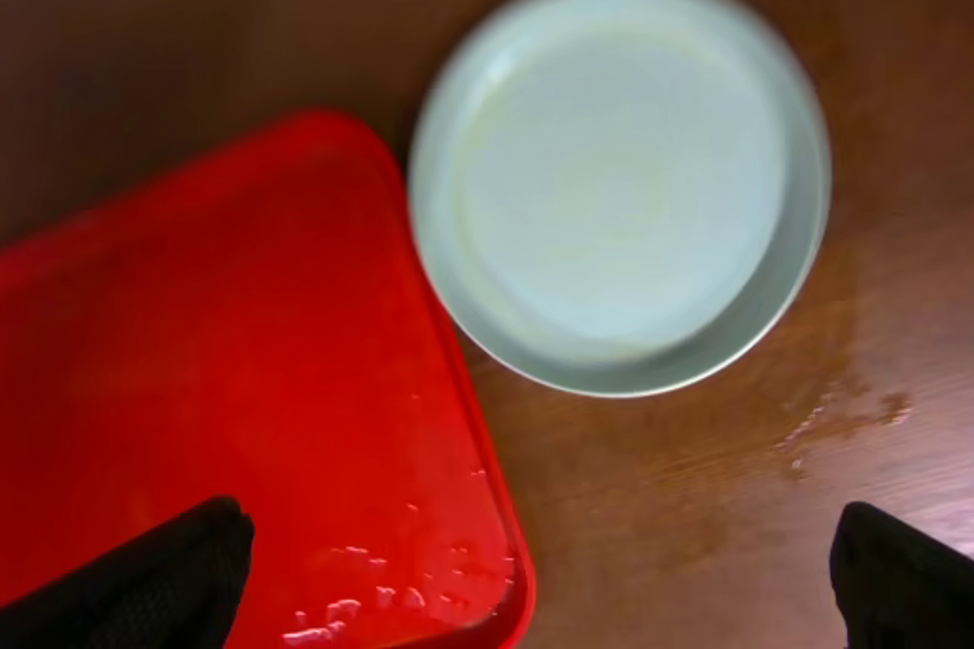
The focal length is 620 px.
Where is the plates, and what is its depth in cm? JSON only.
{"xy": [621, 176], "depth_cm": 30.1}
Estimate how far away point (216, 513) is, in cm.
8.7
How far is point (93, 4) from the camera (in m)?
0.372
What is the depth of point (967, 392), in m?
0.278
